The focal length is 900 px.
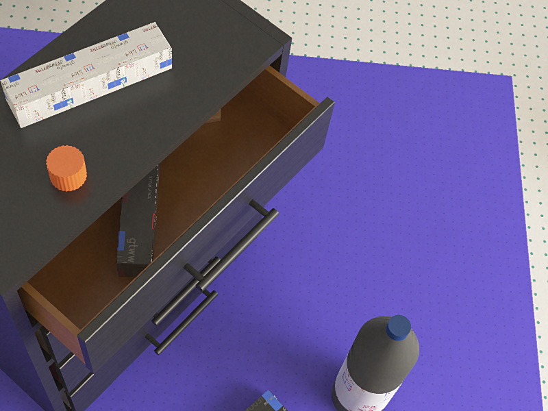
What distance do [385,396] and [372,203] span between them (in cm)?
41.3

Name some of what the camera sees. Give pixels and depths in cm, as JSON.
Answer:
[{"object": "cap", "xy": [66, 168], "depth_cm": 96.0}, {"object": "bottle", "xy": [376, 364], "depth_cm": 120.7}, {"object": "box", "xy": [87, 74], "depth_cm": 100.8}]

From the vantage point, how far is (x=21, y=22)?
2689 millimetres

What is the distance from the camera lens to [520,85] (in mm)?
2741

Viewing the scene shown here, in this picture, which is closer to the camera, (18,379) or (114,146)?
(114,146)

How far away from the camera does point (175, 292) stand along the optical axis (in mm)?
1065

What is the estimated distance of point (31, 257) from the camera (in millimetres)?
941

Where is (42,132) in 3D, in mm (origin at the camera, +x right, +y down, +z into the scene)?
(-260, -82, 1013)

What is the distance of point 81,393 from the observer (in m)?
1.301

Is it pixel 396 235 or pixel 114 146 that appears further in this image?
pixel 396 235

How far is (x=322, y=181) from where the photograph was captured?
1620 millimetres

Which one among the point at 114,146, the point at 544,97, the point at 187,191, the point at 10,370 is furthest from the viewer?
the point at 544,97

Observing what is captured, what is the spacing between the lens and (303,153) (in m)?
1.127

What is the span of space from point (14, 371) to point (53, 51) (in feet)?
1.623

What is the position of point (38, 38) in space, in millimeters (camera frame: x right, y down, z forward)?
(-448, -318, 1715)

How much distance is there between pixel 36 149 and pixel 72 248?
14.2 cm

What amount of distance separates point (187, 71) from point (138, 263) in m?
0.234

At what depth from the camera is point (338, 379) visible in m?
1.368
